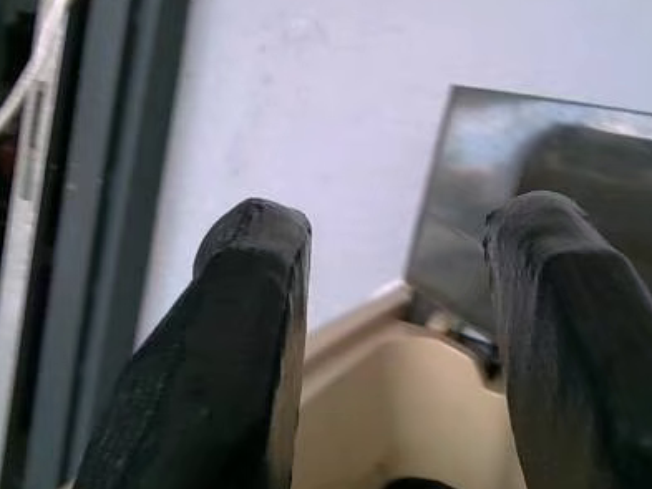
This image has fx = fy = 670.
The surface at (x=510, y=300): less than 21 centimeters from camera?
yes

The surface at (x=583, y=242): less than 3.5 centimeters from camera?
no

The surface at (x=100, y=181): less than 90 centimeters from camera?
yes

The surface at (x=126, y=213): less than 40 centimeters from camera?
no

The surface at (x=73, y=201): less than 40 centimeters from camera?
no

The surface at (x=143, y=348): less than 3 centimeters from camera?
no

